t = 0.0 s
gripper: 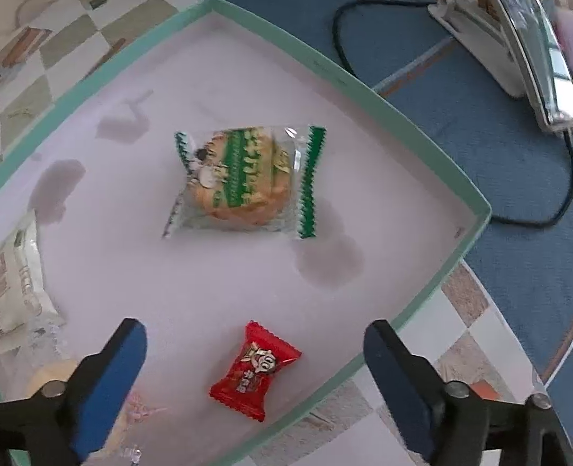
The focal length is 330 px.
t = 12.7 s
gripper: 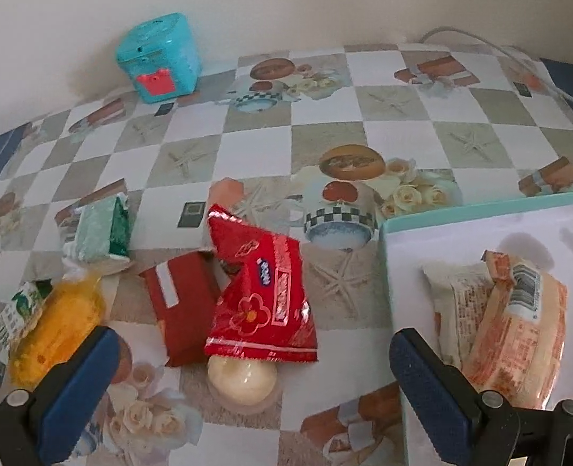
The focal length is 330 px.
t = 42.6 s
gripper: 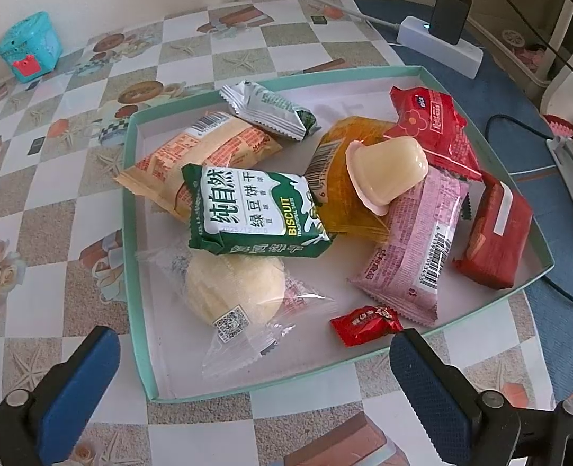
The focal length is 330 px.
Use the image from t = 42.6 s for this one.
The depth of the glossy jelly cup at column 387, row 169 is 0.173 m.
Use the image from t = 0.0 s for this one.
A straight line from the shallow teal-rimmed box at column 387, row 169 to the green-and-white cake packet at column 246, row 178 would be 0.081 m long.
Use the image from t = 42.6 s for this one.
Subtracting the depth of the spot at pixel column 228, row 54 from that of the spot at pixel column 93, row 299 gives -0.136 m.
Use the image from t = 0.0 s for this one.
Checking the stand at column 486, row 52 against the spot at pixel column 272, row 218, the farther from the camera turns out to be the stand at column 486, row 52.
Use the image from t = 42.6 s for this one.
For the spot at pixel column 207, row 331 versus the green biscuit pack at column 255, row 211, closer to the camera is the green biscuit pack at column 255, row 211.
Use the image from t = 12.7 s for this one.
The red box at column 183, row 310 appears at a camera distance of 0.184 m.
